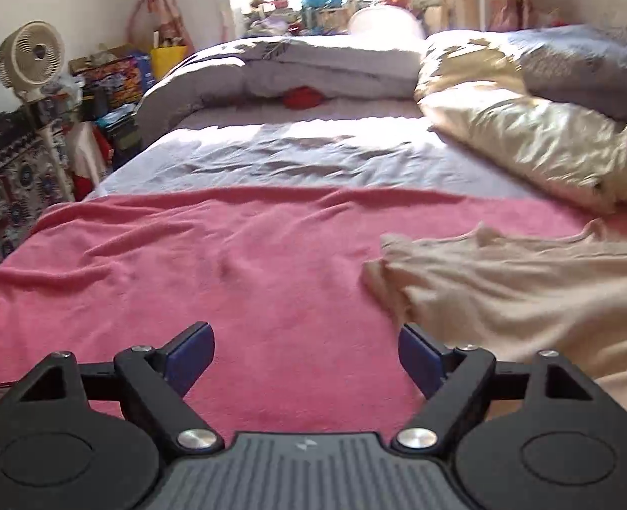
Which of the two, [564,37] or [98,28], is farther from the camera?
[98,28]

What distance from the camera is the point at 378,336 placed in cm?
25.7

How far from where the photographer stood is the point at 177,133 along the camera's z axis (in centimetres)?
76.5

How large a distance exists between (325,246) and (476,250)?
14.5 cm

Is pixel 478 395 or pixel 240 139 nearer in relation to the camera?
pixel 478 395

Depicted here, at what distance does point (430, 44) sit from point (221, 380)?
0.908 metres

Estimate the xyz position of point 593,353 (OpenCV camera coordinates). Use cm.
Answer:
(19.6, 7.1, 20.1)

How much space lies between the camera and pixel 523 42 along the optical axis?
2.646 feet

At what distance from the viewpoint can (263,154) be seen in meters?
0.602

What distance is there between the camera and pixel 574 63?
729 millimetres

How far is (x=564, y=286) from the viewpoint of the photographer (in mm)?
257

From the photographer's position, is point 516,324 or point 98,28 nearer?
point 516,324

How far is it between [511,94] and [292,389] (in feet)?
2.200

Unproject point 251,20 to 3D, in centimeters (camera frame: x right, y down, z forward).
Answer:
(-45.5, -170.7, 232.6)

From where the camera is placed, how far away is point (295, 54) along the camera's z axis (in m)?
0.874

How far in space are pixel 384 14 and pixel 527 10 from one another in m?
0.927

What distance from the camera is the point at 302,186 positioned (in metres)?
0.457

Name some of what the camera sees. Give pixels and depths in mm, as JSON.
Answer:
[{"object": "pink terry blanket", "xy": [208, 276], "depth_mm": 329}, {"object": "small white fan", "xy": [31, 53], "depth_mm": 874}, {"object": "grey bedsheet", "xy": [308, 156], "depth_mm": 580}]
